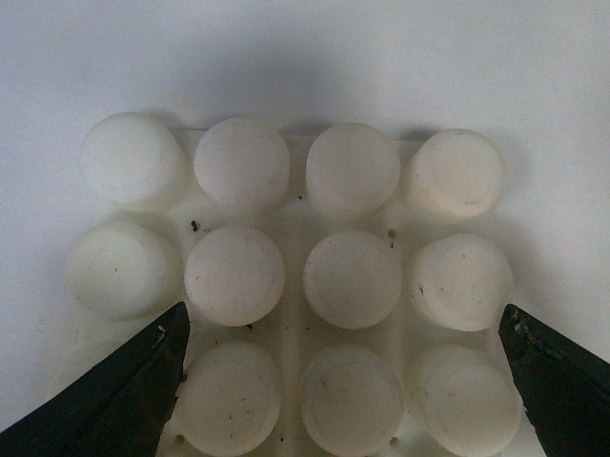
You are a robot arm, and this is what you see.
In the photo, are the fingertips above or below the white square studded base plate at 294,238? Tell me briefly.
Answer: In the photo, the fingertips are below the white square studded base plate at 294,238.
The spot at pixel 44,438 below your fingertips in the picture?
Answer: Yes.
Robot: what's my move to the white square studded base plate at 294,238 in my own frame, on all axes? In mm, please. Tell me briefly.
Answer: 11mm left, 12mm up and 21mm forward from the fingertips.
